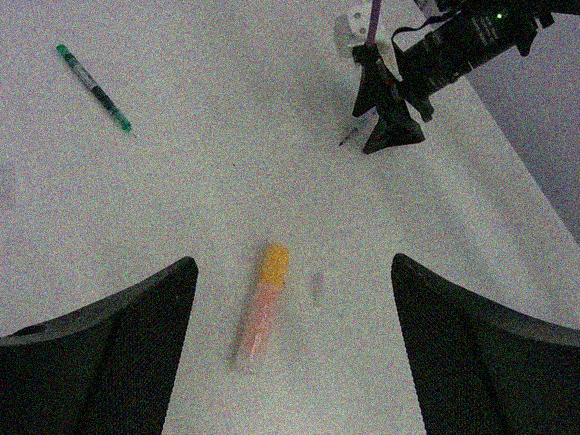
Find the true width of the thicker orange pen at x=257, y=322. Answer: 2.3 cm.
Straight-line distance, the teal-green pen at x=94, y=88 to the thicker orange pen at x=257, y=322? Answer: 27.7 cm.
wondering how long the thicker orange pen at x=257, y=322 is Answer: 11.6 cm.
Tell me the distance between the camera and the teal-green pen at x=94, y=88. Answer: 34.7 cm.
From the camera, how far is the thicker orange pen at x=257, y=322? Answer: 30.5 cm.
